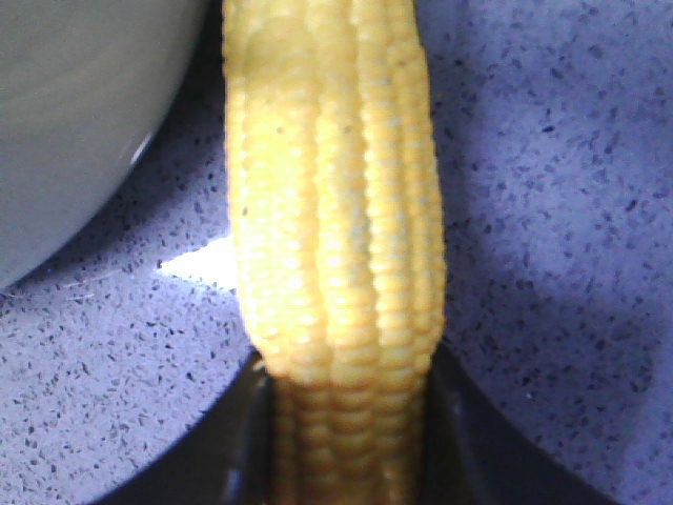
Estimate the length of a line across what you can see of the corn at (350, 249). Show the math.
True span ≈ 3.9 cm
Edges: (236, 257), (442, 244)
Span in the image = √((442 - 236)² + (257 - 244)²) = 206 px
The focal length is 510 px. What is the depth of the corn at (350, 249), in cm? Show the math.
Depth = focal length × true span / span in the image = 510 × 3.9 / 206 = 9.7 cm
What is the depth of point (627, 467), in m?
0.133
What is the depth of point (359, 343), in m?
0.089
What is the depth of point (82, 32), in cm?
9.7
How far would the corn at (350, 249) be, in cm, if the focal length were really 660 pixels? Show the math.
Depth = focal length × true span / span in the image = 660 × 3.9 / 206 = 12.5 cm
